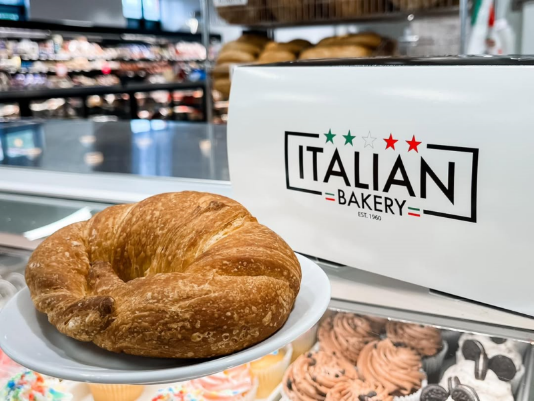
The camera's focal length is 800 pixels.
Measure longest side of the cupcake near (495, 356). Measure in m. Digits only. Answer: 0.070
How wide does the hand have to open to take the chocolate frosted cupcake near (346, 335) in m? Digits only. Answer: 0.060
